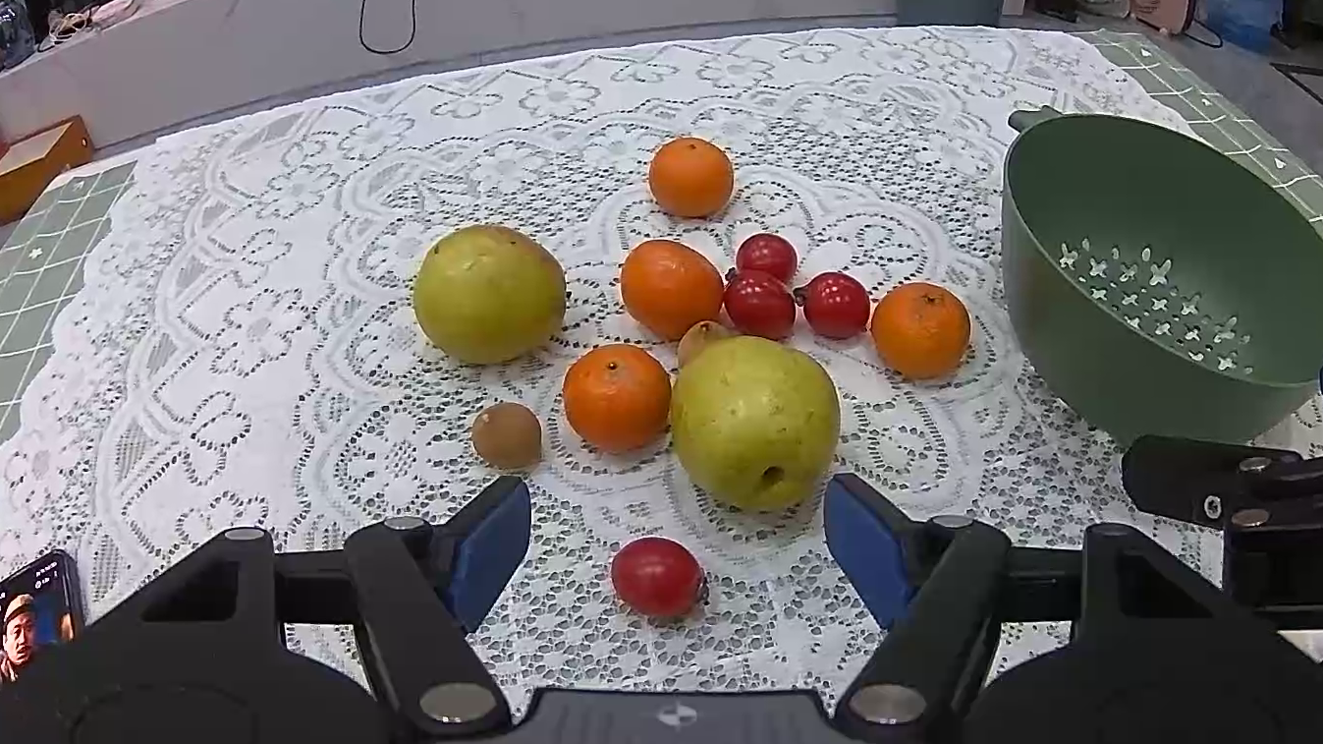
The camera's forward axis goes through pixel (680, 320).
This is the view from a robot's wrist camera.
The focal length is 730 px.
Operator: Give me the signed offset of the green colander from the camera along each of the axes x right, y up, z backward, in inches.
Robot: (11.2, 0.5, -13.8)
